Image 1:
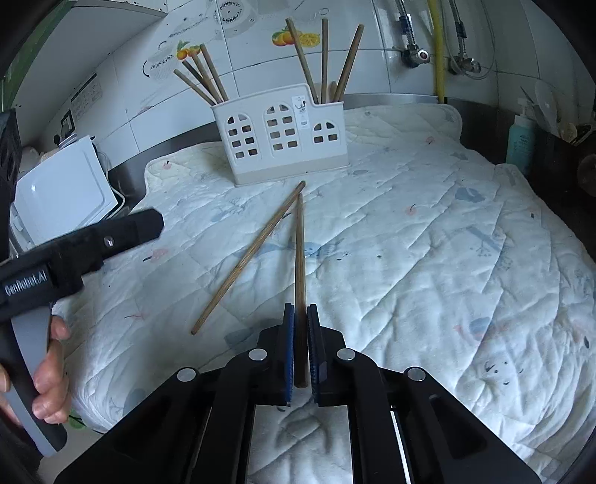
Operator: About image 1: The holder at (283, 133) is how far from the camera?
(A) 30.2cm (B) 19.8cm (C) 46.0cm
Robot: (A)
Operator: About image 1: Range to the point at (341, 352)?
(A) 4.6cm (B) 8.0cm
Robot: (B)
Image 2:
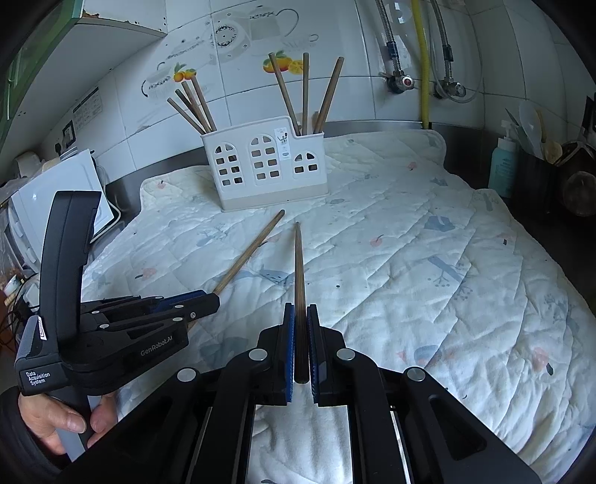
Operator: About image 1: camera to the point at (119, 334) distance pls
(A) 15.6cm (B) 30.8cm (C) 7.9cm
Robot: (A)
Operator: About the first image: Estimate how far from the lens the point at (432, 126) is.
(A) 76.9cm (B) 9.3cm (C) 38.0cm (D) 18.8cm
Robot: (C)
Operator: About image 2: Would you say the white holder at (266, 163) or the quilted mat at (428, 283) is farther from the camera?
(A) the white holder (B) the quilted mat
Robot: (A)
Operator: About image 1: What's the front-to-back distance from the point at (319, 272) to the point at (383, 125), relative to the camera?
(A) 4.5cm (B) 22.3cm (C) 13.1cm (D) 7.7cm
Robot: (B)
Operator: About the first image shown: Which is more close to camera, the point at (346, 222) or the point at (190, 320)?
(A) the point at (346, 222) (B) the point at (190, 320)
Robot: (B)
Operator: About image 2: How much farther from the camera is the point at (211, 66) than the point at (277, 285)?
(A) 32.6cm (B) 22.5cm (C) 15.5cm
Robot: (C)
